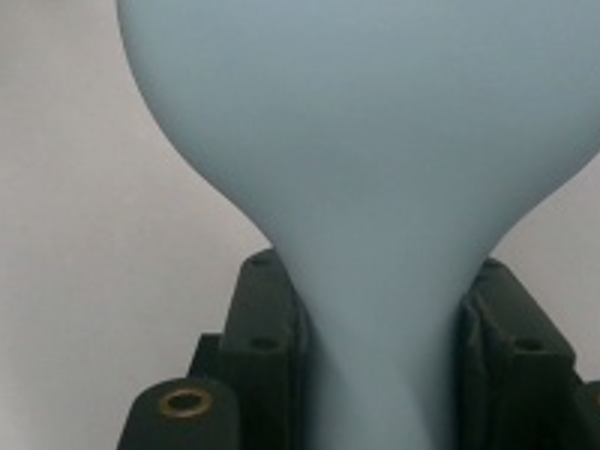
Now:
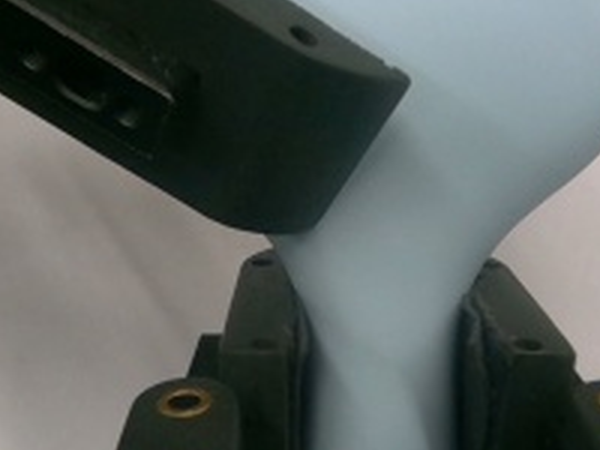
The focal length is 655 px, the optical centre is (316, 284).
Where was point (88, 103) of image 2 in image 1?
moved
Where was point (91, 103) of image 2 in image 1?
moved
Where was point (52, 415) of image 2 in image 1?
[4, 360]
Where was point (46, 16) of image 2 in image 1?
moved
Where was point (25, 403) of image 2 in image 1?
out of view
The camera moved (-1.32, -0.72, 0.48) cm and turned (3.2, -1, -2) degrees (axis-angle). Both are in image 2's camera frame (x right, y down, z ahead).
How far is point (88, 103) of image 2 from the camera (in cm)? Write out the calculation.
In image 1: it moved, so can't triangulate
Estimated depth ≈ 6.8 cm
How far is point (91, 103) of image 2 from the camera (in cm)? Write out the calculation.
In image 1: it moved, so can't triangulate
Estimated depth ≈ 6.8 cm
